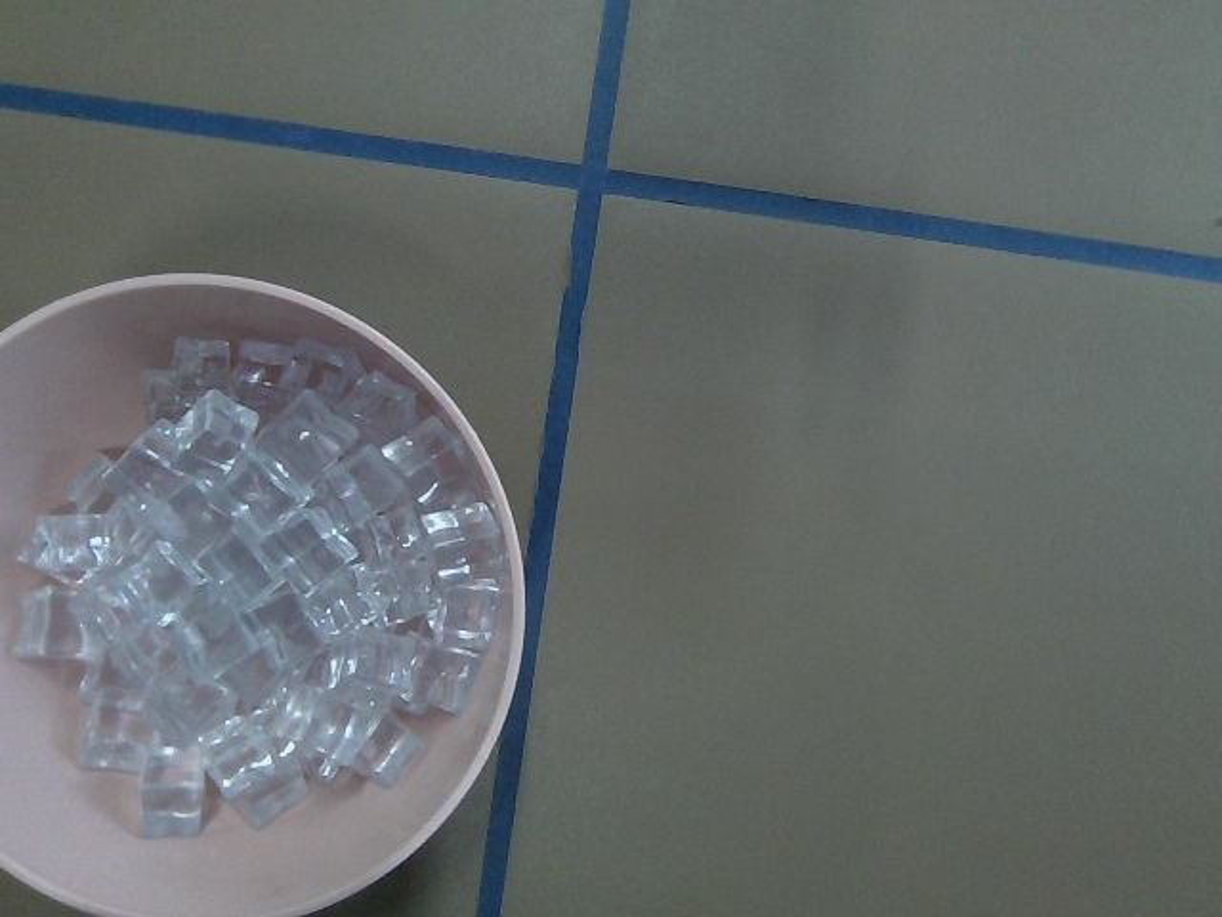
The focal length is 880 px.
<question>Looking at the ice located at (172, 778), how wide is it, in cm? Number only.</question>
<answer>2</answer>
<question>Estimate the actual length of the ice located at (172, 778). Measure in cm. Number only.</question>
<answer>3</answer>
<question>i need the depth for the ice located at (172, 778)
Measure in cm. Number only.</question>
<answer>31</answer>
